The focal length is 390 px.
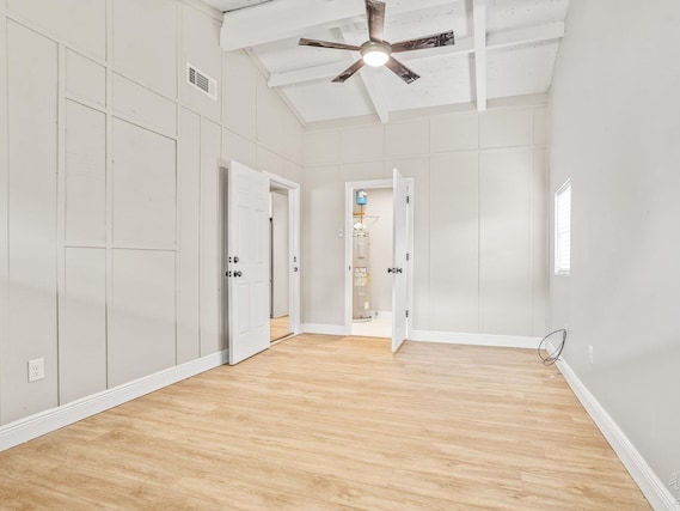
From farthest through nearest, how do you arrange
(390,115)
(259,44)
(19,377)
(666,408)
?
(390,115) > (259,44) > (19,377) > (666,408)

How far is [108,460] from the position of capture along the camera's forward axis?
2.19m

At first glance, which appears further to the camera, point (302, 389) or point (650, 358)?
point (302, 389)

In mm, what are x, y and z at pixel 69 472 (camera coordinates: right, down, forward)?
(-1414, 1135, 2079)

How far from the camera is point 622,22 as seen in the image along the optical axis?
7.34 ft

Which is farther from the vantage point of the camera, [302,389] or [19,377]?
[302,389]

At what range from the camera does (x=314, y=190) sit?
579 centimetres

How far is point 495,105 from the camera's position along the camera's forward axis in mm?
4856

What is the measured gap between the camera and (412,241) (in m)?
5.26

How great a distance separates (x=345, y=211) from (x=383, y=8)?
310 cm

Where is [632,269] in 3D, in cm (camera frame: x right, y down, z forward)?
(159, 8, 203)

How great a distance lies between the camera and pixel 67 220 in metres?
2.67

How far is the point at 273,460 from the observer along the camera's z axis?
2160 millimetres

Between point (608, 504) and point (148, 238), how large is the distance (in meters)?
3.47

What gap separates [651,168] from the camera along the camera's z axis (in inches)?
71.4

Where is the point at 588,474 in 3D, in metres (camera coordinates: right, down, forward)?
(1.29, 1.14, 1.96)

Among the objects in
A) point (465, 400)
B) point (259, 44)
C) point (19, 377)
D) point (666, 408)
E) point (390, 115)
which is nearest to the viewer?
point (666, 408)

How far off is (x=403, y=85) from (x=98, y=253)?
12.7ft

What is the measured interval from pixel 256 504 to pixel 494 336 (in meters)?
3.91

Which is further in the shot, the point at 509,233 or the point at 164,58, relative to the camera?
the point at 509,233

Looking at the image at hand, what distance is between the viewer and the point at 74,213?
8.91 ft

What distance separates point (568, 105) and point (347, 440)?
3537 millimetres

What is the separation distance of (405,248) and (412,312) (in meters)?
0.90
